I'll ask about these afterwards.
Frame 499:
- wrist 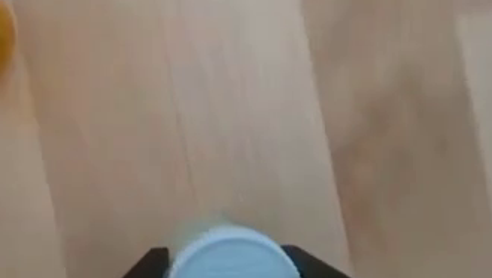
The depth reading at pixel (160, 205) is 0.154 meters.
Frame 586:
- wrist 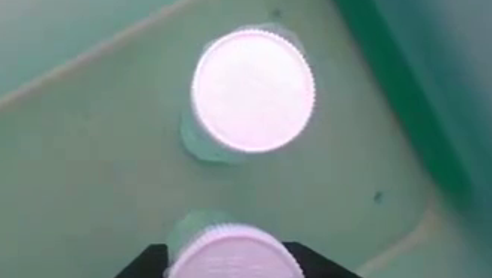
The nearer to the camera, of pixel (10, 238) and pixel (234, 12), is pixel (10, 238).
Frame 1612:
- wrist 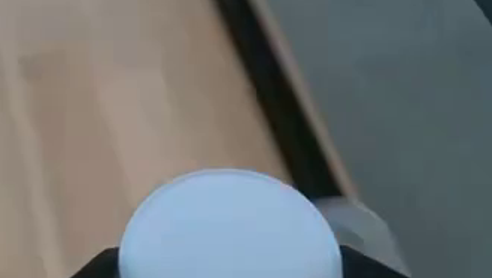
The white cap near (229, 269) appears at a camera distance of 0.091 meters.
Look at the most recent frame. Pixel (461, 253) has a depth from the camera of 1.077 meters.
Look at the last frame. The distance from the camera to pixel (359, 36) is 1.341 meters.
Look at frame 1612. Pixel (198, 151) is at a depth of 0.305 meters.
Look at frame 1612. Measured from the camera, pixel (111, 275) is 0.086 meters away.
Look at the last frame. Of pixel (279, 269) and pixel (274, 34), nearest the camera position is pixel (279, 269).
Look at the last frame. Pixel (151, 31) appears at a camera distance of 0.343 meters.
